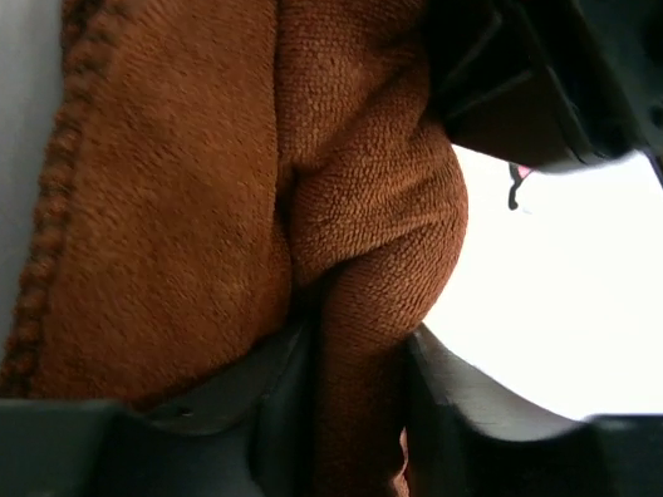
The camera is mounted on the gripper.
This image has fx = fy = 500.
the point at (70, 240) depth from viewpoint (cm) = 7.9
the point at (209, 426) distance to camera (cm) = 6.6
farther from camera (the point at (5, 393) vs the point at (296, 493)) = point at (296, 493)
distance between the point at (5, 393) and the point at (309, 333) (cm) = 6.8
